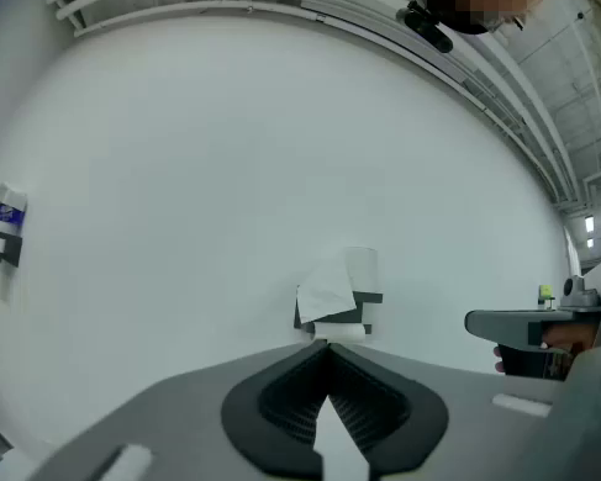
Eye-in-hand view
**The roll at [362, 270] vs the spot at pixel [490, 234], which is nearer the lens?**
roll at [362, 270]

**Judging from the image, how far is the roll at [362, 270] from the spot at pixel [391, 270], in millimeters? Just the number.**
93

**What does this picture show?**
A wide-angle view from above a gripper shows a large white wall with small dark shelves holding white items, pipes or beams overhead, and a person's hand holding a grey device at the right.

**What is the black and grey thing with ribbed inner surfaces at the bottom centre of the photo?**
The gripper's fingers

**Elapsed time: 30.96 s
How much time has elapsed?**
30.96 s

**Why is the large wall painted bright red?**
The large wall is not red; it is white.

**Depth comparison between the spot at pixel [352, 116] and the spot at pixel [391, 270]: which is farther?**
spot at pixel [352, 116]

